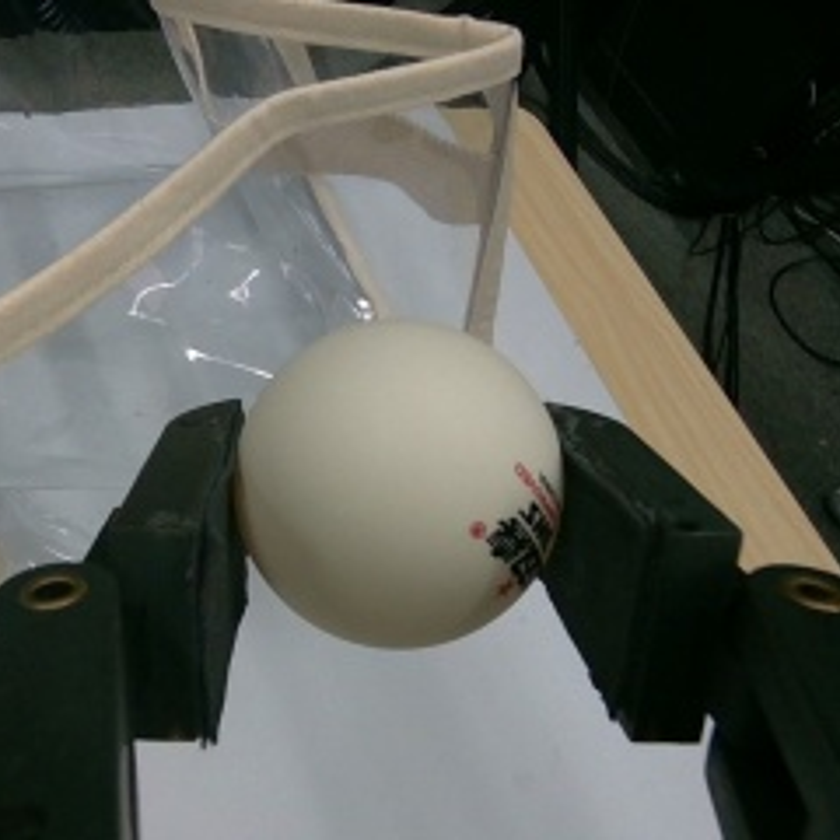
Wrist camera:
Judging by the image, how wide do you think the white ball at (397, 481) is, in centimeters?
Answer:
3.6cm
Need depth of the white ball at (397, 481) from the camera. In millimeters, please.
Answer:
79mm
